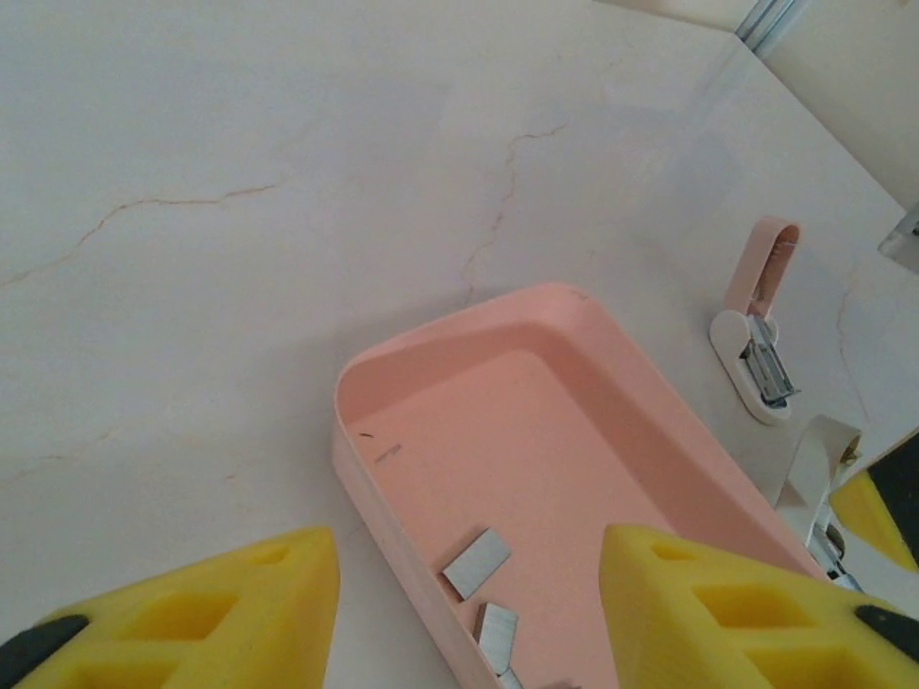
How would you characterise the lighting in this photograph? The lighting is soft and fairly even, with only gentle shadows.
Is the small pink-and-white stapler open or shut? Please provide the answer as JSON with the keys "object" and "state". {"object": "pink-and-white stapler", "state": "open"}
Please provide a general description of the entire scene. A pink tray holding a few small silver-grey pieces rests on a pale, marble-patterned surface. To its right lie a small pink-and-white stapler and another white object with metal parts. Two yellow gripper fingers extend into the view from the lower corners.
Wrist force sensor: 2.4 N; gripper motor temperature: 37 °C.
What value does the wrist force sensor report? The wrist force sensor reports 2.4 N.
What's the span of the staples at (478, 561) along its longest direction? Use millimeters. 26 millimetres
